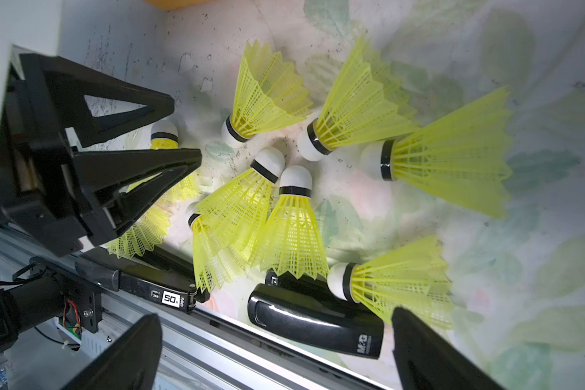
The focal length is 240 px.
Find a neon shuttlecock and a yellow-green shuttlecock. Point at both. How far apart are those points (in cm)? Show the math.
Neon shuttlecock: at (272, 103), depth ≈ 18.4 cm
Yellow-green shuttlecock: at (234, 209), depth ≈ 19.8 cm
Difference in the image plane ≈ 8.3 cm
Depth difference = 19.8 - 18.4 = 1.4 cm
Total distance = √(difference in the image plane² + depth difference²) = √(8.3² + 1.4²) = 8.4 cm
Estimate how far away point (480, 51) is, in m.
0.15
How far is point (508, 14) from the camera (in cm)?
14.4
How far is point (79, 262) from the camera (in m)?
0.27
